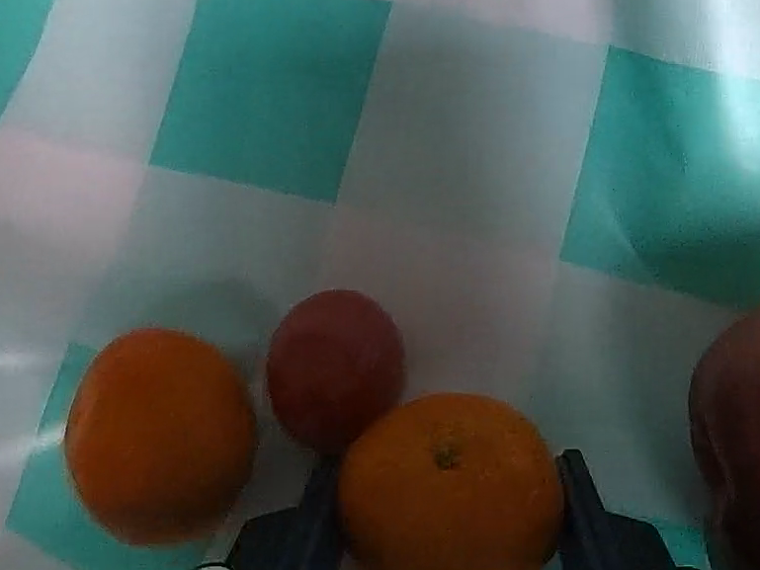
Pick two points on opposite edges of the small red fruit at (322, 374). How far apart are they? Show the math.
Actual span ≈ 3.3 cm
Endpoints: (275, 417), (390, 316)
Span in the image = sqrt((390 - 275)^2 + (417 - 316)^2) = 153 px
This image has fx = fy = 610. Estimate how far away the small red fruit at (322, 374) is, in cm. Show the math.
Depth = focal length * actual span / span in the image = 610 * 3.3 / 153 = 13.2 cm
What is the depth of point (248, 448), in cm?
11.9
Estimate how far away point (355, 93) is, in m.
0.15
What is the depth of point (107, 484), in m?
0.10
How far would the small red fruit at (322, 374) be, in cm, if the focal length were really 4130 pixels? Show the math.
Depth = focal length * actual span / span in the image = 4130 * 3.3 / 153 = 89.1 cm
